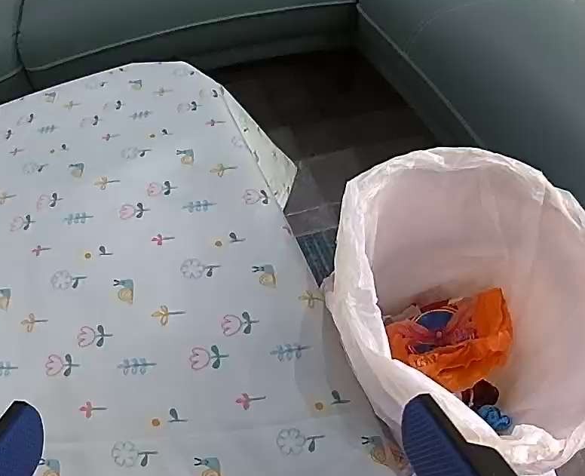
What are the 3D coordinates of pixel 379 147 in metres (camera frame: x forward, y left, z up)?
(1.059, -0.206, 0.210)

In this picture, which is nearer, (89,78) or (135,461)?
(135,461)

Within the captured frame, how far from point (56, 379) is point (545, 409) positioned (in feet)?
1.279

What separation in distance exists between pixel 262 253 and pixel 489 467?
0.257 m

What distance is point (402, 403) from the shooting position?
234 millimetres

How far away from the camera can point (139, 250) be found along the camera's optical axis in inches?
12.77

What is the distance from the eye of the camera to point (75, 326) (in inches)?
11.20

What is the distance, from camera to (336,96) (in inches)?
45.79

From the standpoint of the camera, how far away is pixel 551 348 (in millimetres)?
379

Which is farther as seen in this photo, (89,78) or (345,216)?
(89,78)

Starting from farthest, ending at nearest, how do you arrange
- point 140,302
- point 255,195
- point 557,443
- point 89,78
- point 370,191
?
point 89,78
point 255,195
point 370,191
point 140,302
point 557,443

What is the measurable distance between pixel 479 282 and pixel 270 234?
0.788 ft

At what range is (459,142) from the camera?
0.695 meters

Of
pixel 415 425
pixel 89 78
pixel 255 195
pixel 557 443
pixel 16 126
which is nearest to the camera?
pixel 415 425

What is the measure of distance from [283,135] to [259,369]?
846mm

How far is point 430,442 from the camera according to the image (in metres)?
0.099

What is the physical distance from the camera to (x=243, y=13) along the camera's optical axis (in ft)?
2.674

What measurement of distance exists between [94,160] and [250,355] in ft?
0.747

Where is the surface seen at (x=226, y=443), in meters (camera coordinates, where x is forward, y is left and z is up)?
(0.246, 0.035, -0.118)

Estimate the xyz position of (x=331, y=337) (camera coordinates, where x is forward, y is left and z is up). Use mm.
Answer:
(290, -25, -62)

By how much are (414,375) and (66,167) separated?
329mm

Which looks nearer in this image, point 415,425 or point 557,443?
point 415,425

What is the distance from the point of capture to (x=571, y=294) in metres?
0.360
